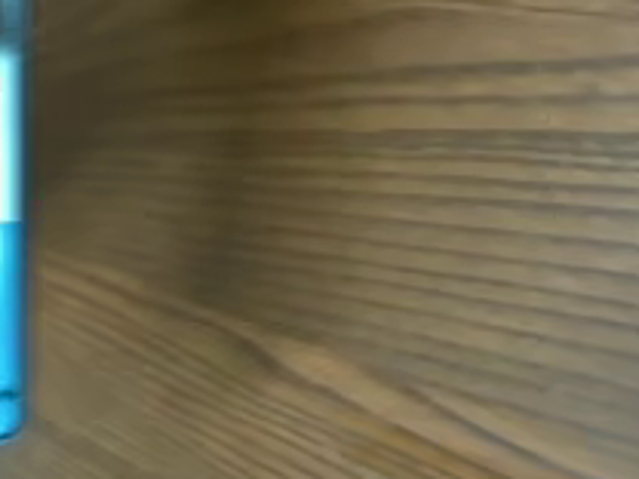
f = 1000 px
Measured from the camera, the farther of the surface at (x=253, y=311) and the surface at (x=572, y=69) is the surface at (x=253, y=311).
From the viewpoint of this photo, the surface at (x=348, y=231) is 13.7 inches away.
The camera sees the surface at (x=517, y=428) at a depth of 12.5 inches.
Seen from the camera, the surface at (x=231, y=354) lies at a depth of 14.8 inches.
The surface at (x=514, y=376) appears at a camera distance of 12.5 inches.
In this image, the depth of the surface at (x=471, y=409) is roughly 12.8 inches.
